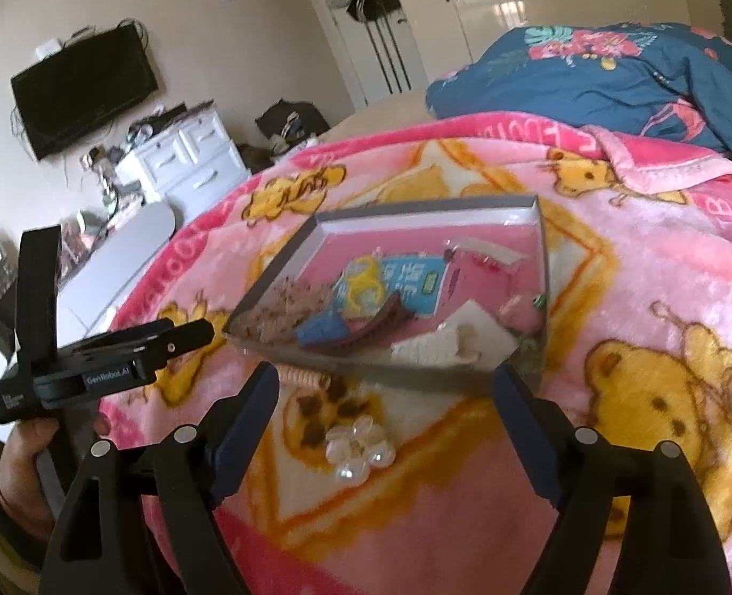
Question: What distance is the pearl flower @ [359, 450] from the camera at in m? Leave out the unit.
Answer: 0.194

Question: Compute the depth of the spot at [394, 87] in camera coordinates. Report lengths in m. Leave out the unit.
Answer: 2.834

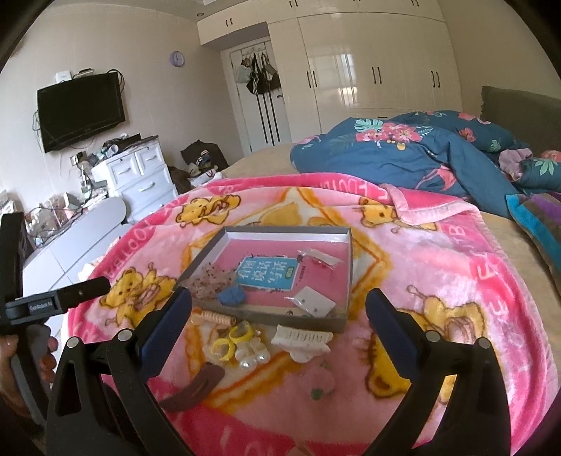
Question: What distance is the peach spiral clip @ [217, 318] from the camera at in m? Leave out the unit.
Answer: 0.314

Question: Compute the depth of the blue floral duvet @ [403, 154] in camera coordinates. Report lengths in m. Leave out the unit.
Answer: 0.527

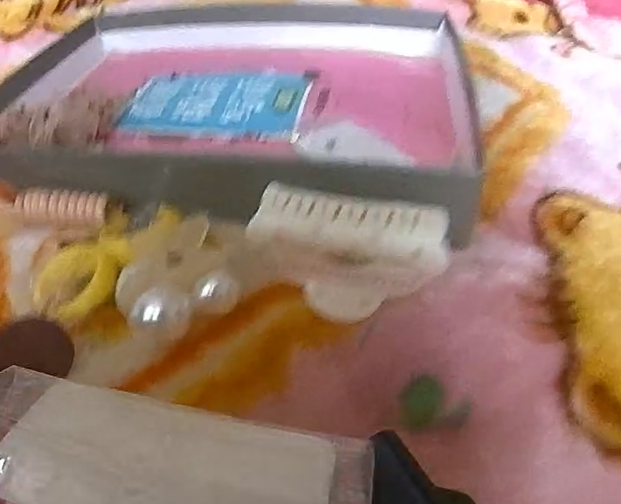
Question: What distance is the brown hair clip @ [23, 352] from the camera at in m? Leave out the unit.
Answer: 0.166

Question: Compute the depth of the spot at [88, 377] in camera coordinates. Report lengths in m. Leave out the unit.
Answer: 0.181

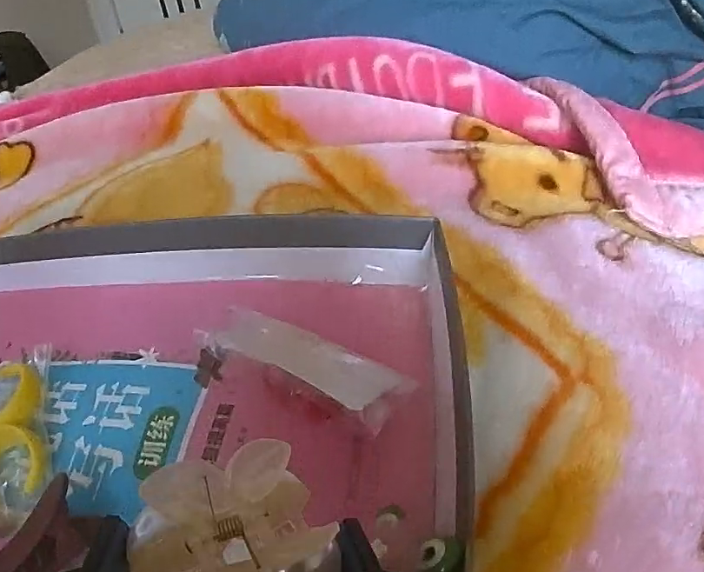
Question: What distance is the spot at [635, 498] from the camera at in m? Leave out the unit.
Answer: 0.167

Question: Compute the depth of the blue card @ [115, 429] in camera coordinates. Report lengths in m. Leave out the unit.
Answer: 0.193

